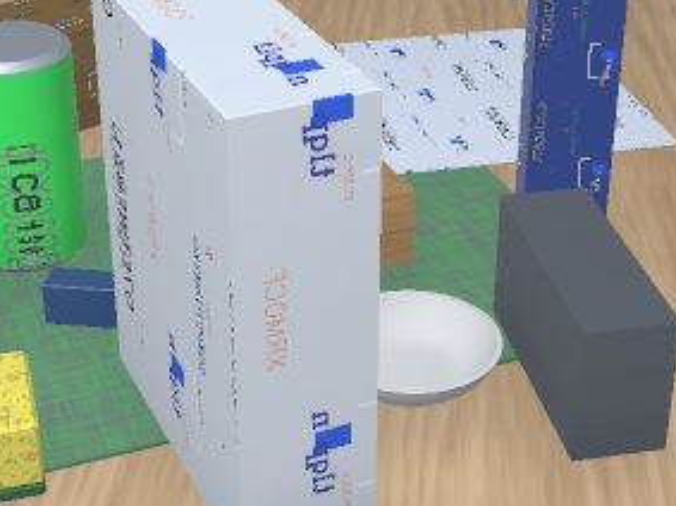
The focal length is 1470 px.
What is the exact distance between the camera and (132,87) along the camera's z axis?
599 mm

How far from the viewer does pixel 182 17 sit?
0.576 m

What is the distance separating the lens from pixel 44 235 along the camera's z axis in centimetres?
78.5

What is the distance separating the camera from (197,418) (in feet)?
2.022

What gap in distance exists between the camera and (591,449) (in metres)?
0.656

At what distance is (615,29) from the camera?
74.6 cm

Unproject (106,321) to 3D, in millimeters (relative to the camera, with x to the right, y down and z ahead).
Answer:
(-117, 34, 747)

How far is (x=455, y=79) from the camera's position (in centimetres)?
101.7

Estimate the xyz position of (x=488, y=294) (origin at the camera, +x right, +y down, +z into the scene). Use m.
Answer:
(0.080, 0.022, 0.777)

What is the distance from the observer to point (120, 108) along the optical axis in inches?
24.58

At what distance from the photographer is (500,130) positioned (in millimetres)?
948
